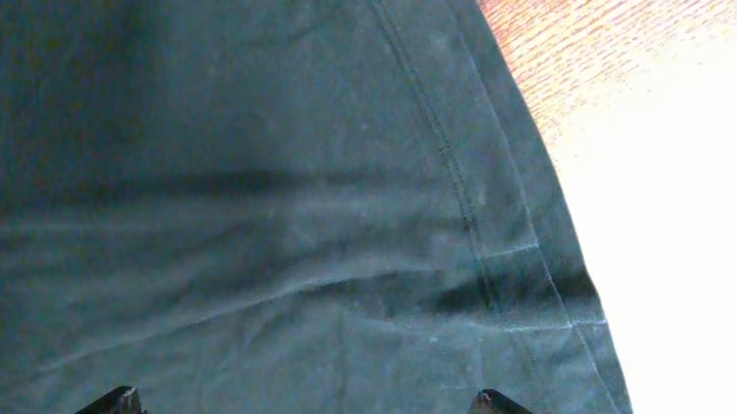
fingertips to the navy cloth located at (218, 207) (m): 0.130
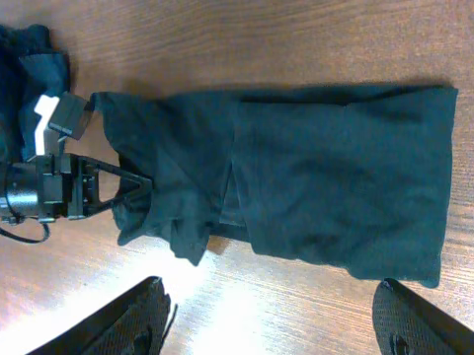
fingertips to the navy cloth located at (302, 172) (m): 0.176
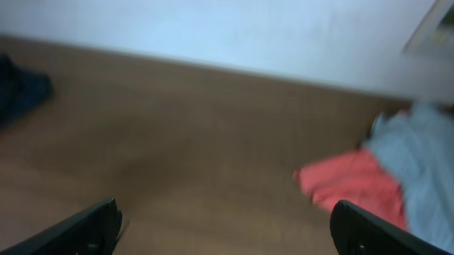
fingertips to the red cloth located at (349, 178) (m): 0.437
